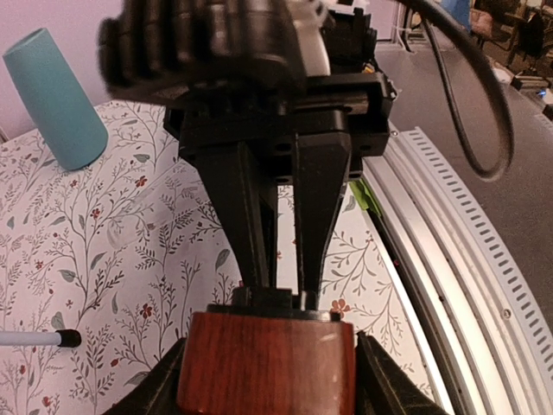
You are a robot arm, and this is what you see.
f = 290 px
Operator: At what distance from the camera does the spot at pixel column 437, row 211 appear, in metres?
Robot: around 0.306 metres
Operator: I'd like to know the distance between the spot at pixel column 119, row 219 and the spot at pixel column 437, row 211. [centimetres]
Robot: around 38.1 centimetres
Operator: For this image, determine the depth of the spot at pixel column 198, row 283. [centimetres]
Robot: around 27.5 centimetres
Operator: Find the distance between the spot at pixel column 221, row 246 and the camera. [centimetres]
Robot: around 30.0 centimetres
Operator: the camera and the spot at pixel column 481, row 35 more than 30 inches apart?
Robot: yes
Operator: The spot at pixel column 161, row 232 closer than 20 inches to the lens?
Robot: yes
